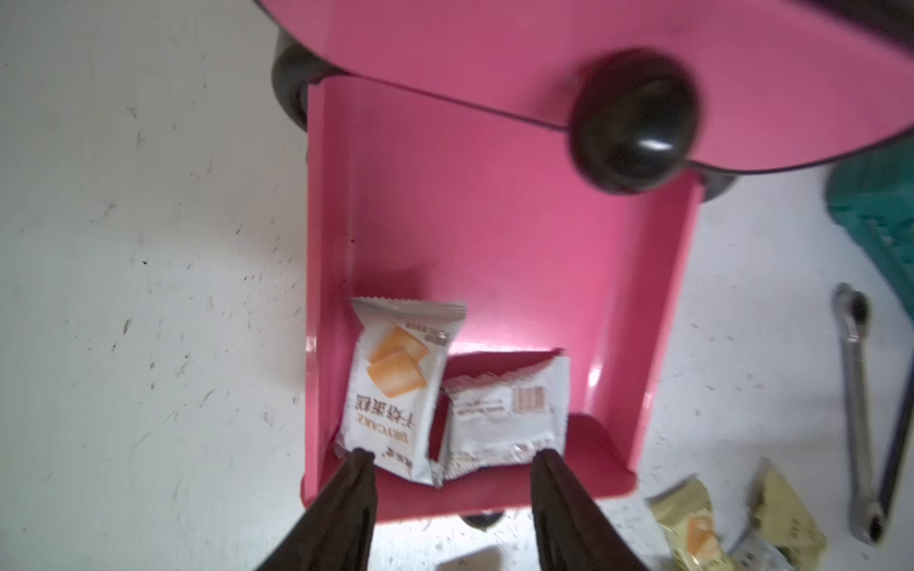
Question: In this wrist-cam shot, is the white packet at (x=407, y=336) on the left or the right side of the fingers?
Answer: left

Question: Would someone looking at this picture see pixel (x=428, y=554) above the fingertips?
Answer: no

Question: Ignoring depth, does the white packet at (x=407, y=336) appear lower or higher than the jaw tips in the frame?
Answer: higher

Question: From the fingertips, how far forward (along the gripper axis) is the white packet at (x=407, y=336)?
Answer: 2.1 inches

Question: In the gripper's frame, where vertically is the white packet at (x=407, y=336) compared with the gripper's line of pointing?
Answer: up: 0.2 inches

